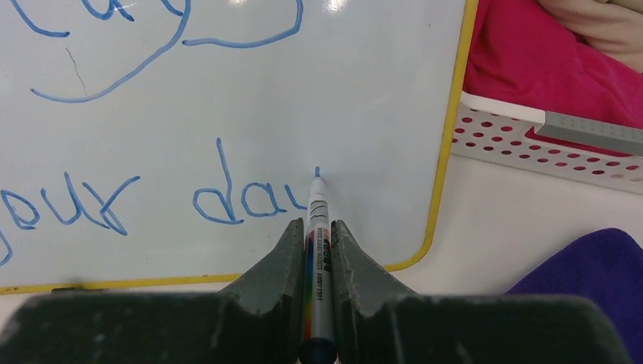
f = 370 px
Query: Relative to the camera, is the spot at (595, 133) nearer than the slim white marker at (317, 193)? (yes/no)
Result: No
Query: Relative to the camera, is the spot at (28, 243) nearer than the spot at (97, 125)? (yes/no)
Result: No
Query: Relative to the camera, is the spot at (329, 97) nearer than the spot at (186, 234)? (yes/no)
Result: Yes
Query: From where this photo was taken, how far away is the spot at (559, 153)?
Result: Around 27.3 cm
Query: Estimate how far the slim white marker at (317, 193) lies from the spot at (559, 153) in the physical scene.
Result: Around 20.6 cm
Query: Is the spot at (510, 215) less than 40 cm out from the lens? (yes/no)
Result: Yes
